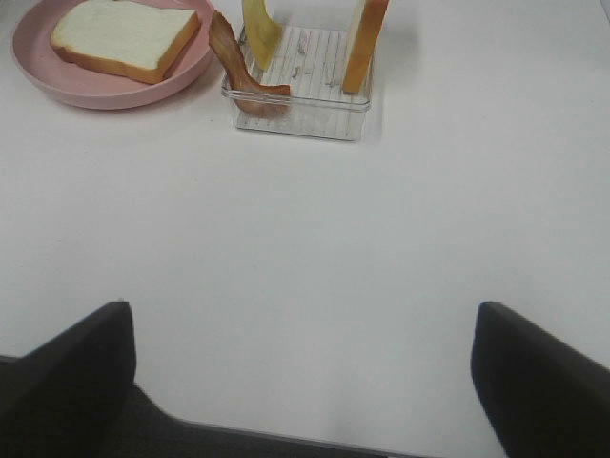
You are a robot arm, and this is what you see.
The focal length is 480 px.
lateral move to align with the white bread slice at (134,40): 16 cm left
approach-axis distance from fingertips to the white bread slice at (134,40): 41 cm
